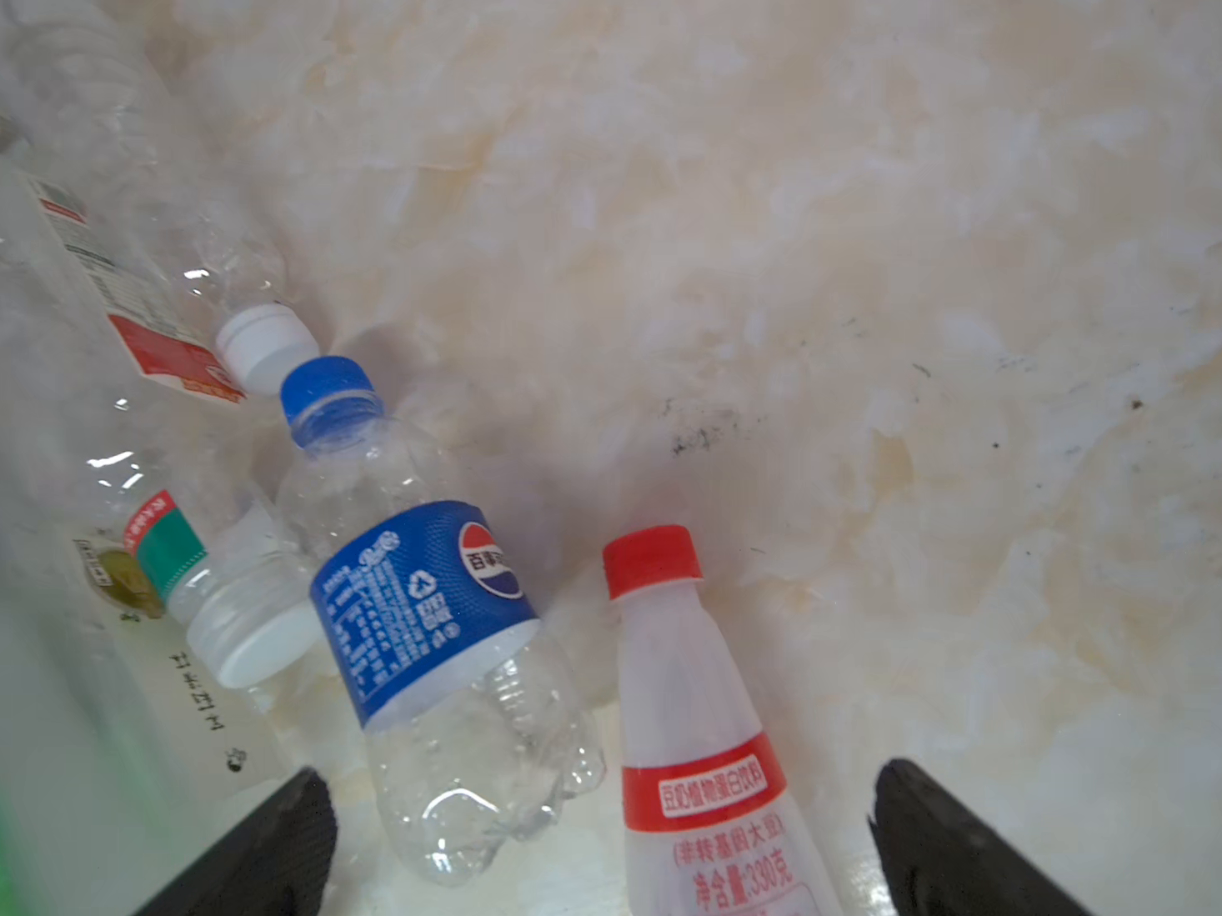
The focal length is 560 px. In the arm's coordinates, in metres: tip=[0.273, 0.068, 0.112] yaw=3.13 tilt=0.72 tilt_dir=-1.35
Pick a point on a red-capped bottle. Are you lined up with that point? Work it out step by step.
Red-capped bottle: at (691, 693)
Where the gripper would land if it went straight down: (642, 722)
Gap right in the picture ~ 0.015 m
Gap up in the picture ~ 0.007 m
Picture right, in the arm's axes = (cos(yaw), sin(yaw)) = (cos(3.13), sin(3.13)) = (-1.000, 0.012)
Picture up, in the arm's axes = (-sin(yaw), cos(yaw)) = (-0.012, -1.000)
Move = gap right * picture right + gap up * picture up = 0.015 * (-1.000, 0.012) + 0.007 * (-0.012, -1.000) = (-0.015, -0.007) m
New position = tip + move = (0.273, 0.068) + (-0.015, -0.007) = (0.258, 0.061) m
Distance to move = sqrt((-0.015)**2 + (-0.007)**2) = 0.017 m
Lined up (within 0.02 m)? 0.017 < 0.02, so yes
